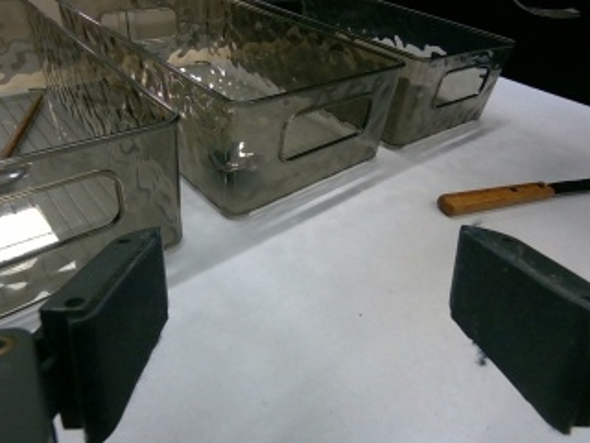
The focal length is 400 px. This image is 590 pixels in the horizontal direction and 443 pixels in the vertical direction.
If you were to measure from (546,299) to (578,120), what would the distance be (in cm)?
48.6

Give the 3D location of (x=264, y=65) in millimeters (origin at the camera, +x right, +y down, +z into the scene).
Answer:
(-32, -162, 413)

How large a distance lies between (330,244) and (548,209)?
17.8 cm

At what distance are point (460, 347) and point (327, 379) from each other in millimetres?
69

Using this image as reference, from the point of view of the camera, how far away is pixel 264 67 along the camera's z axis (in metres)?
0.41

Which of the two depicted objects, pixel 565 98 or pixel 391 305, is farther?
pixel 565 98

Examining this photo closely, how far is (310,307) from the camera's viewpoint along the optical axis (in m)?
0.20

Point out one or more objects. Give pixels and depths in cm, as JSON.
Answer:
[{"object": "knife", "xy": [524, 194], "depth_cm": 30.0}]

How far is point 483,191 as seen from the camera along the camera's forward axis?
0.29m

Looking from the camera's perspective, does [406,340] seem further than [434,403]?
Yes

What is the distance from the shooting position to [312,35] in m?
0.35

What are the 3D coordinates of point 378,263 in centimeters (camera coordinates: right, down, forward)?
(4.8, 2.4, 23.5)

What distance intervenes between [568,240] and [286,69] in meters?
0.28

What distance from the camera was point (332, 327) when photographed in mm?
194

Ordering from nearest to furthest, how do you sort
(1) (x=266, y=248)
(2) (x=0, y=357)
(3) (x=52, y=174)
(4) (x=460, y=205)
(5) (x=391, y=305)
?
(2) (x=0, y=357) < (3) (x=52, y=174) < (5) (x=391, y=305) < (1) (x=266, y=248) < (4) (x=460, y=205)

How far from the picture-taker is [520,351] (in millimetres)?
82

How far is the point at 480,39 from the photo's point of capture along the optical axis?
393 mm

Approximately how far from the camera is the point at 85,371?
0.207 feet
